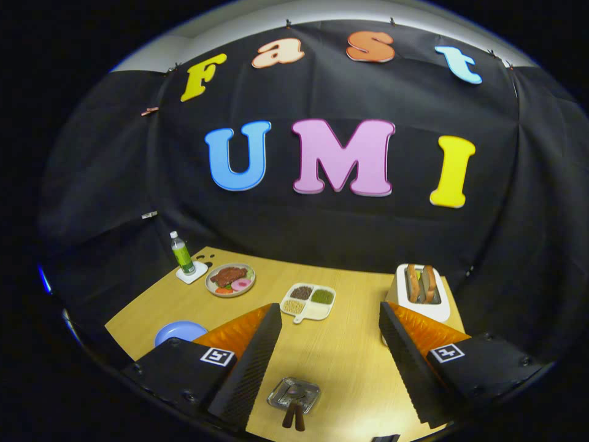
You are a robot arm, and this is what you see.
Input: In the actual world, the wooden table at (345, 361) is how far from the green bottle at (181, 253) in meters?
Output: 0.733 meters
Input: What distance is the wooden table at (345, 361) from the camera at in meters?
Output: 0.352 meters
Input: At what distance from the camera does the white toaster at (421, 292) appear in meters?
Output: 0.357 meters
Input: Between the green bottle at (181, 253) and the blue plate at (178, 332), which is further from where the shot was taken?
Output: the green bottle
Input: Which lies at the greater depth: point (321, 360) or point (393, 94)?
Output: point (393, 94)
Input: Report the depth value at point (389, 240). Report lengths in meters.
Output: 0.706 meters
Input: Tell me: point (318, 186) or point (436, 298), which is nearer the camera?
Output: point (436, 298)
